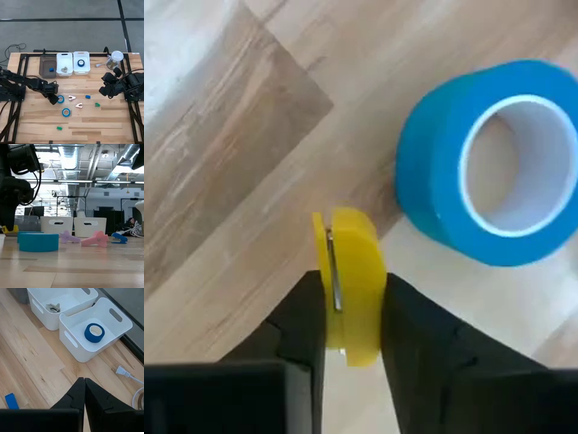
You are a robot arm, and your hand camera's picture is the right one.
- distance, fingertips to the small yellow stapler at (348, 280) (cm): 1.5
